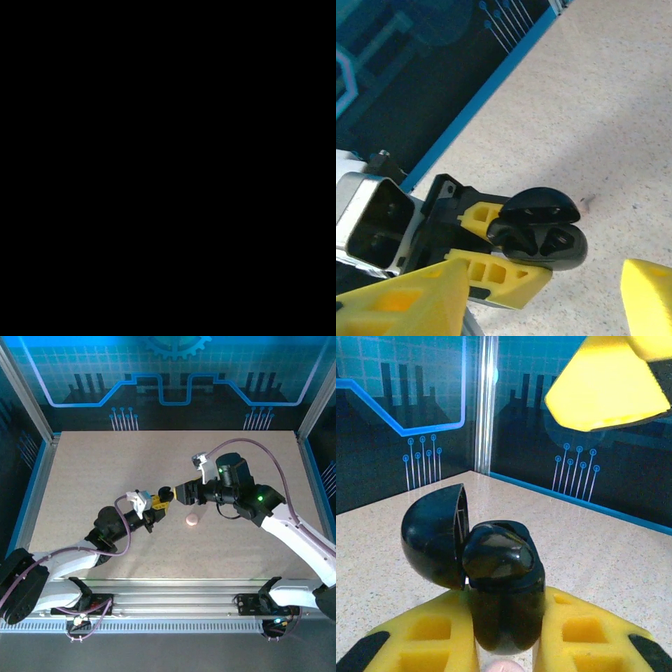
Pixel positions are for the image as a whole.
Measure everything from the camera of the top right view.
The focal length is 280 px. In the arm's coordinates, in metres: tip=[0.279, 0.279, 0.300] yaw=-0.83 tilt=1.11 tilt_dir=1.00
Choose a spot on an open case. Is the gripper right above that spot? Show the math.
Open case: pixel (546, 245)
Going straight down, the gripper lands at: (659, 326)
Offset right in the picture ≈ -0.024 m
Offset up in the picture ≈ 0.027 m
Picture right, in the arm's axes = (cos(yaw), sin(yaw)) = (cos(-0.83), sin(-0.83)) = (0.675, -0.738)
Picture up, in the arm's axes = (-sin(yaw), cos(yaw)) = (0.738, 0.675)
Move = offset right * picture right + offset up * picture up = -0.024 * (0.675, -0.738) + 0.027 * (0.738, 0.675) = (0.004, 0.036) m
Goal = tip + move = (0.279, 0.279) + (0.004, 0.036) = (0.283, 0.315) m
Distance to move = sqrt(0.004^2 + 0.036^2) = 0.036 m
Lined up (within 0.02 m)? 0.036 >= 0.02, so no
